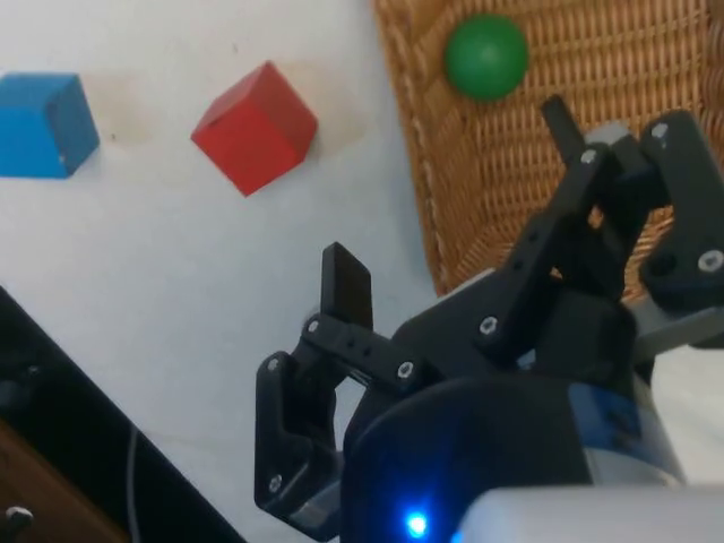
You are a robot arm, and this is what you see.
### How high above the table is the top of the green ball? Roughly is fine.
5cm

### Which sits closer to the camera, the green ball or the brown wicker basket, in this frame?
the green ball

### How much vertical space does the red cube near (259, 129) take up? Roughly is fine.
5cm

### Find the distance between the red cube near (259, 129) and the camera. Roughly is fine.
39cm

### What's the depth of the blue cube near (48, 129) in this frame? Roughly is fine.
41cm

